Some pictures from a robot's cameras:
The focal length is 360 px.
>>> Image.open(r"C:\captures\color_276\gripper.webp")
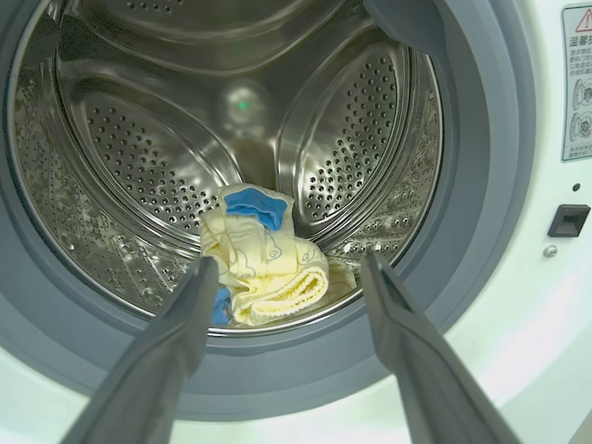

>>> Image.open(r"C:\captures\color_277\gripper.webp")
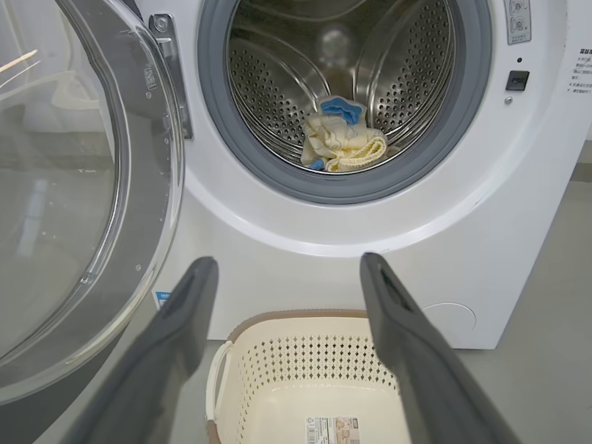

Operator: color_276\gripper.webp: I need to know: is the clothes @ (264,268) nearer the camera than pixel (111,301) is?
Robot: no
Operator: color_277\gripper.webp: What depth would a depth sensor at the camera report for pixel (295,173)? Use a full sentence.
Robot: Relative to the camera, pixel (295,173) sits at a depth of 48.6 cm.
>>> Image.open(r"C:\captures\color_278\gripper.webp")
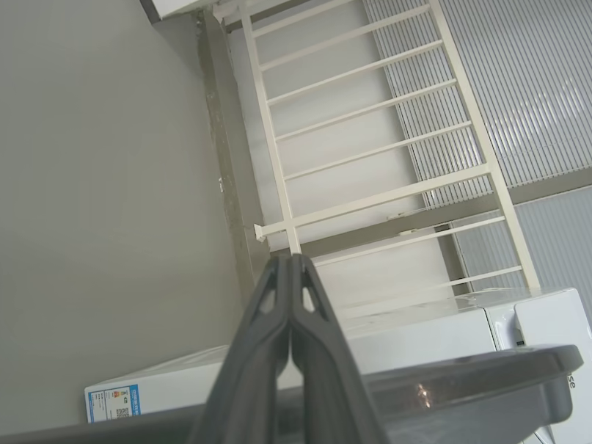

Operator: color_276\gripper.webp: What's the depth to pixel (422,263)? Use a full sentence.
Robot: The camera is separated from pixel (422,263) by 25.0 cm.
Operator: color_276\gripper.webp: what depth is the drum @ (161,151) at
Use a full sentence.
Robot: In camera coordinates, the drum @ (161,151) has a depth of 46.1 cm.
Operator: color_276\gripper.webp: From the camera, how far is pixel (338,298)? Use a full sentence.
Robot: Pixel (338,298) sits 32.4 cm from the camera.
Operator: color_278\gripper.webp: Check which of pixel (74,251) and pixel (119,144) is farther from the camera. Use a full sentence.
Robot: Comparing how far pixel (74,251) and pixel (119,144) are from the camera, the farther is pixel (119,144).
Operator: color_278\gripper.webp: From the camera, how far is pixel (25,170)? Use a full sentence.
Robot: The distance from the camera to pixel (25,170) comes out to 63.2 cm.
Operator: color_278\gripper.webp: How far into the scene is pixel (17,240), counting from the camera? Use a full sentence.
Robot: Along the camera's viewing axis, pixel (17,240) is 59.0 cm out.
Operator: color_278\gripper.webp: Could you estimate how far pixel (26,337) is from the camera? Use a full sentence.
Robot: Pixel (26,337) is at a depth of 57.1 cm.
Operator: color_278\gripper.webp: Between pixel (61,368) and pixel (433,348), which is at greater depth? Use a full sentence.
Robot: Out of pixel (61,368) and pixel (433,348), the one further from the camera is pixel (61,368).
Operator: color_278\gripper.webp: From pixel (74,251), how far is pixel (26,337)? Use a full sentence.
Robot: A straight line from pixel (74,251) to pixel (26,337) would be 17.8 cm long.
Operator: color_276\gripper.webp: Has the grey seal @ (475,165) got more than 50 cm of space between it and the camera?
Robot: no
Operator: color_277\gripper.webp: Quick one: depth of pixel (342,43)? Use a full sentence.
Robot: The scene depth at pixel (342,43) is 68.0 cm.
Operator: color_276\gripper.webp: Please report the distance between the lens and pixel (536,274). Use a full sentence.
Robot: The picture puts pixel (536,274) at a depth of 22.9 cm.
